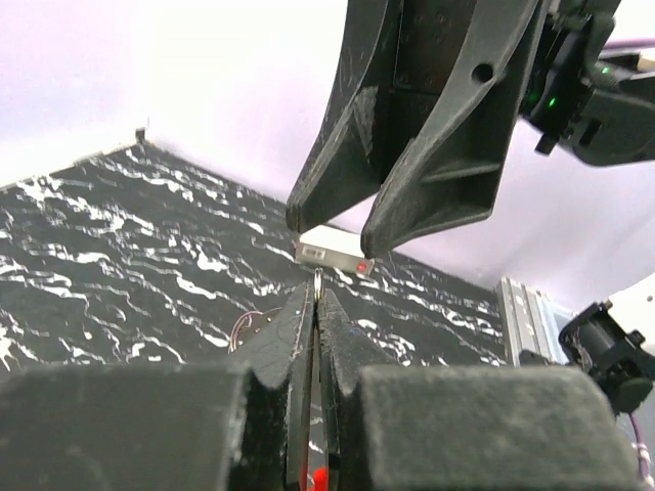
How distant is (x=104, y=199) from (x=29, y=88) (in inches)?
6.90

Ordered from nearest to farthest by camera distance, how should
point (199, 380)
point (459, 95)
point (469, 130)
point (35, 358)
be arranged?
point (199, 380), point (459, 95), point (469, 130), point (35, 358)

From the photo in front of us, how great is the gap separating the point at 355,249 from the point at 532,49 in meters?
0.458

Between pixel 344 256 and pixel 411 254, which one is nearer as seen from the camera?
pixel 344 256

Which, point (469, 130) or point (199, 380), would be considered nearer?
point (199, 380)

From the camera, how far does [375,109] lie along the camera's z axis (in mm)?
187

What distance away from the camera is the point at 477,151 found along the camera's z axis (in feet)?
0.573

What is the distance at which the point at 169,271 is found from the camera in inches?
19.26

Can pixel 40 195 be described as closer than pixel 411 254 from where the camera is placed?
Yes

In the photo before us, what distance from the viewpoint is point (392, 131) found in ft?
0.661

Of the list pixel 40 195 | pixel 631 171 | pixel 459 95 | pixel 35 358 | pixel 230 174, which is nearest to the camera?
pixel 459 95

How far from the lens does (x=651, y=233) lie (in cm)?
62.0

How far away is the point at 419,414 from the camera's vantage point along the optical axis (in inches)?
1.23

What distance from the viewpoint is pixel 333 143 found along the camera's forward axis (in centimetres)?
16.6

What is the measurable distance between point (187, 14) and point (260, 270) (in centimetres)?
47.4

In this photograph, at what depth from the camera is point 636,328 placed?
38.3 cm

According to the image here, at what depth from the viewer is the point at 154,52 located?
728mm

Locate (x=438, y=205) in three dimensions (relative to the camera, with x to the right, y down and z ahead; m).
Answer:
(0.051, -0.019, 0.174)

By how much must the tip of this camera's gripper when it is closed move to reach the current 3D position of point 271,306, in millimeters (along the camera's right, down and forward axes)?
(-58, 53, 345)

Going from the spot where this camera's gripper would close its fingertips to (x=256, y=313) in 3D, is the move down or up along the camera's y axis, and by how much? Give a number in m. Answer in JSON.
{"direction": "down", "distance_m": 0.058}

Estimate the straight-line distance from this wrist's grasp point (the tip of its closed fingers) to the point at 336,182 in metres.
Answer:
0.055

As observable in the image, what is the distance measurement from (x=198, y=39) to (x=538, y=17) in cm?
67.7

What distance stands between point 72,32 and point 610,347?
0.780m

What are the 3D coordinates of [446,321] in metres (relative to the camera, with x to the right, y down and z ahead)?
(0.182, 0.106, 0.576)

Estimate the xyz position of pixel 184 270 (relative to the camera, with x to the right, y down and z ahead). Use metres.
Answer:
(-0.168, 0.028, 0.499)

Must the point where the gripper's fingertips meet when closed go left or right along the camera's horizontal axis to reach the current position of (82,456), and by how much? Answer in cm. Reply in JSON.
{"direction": "left", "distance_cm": 1.6}

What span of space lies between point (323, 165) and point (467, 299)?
0.543 metres
